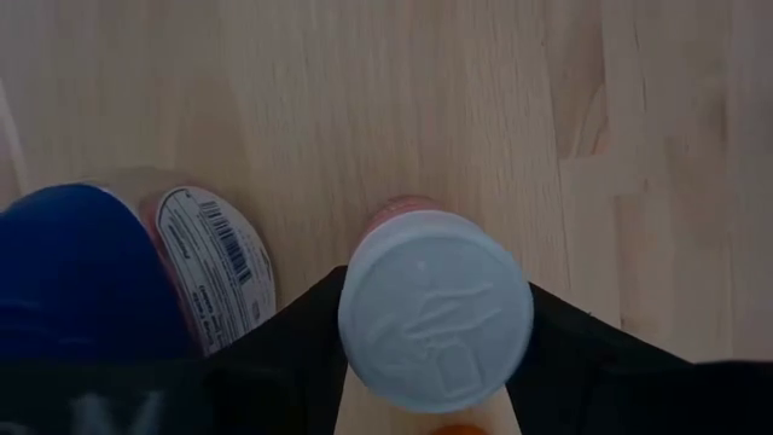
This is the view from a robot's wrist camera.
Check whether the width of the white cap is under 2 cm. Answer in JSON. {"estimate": false}
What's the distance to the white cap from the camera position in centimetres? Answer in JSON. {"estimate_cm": 7.4}
